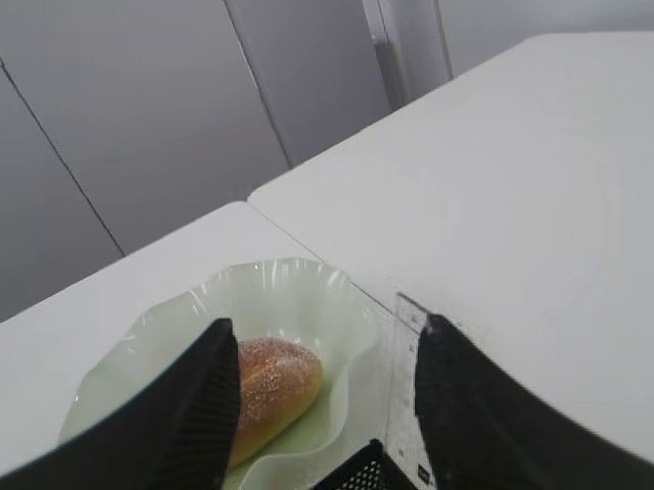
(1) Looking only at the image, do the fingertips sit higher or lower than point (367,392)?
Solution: higher
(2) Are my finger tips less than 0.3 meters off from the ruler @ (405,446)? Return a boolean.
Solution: true
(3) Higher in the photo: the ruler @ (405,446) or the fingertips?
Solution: the fingertips
